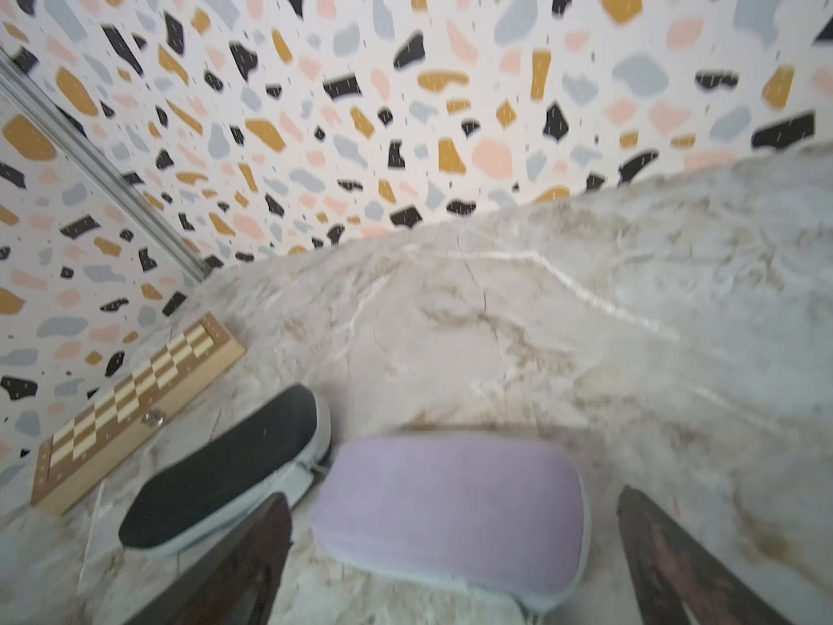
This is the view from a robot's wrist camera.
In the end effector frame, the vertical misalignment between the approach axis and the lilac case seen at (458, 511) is 10.2 centimetres down.
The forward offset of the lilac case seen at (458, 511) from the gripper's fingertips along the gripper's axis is 7.2 centimetres.
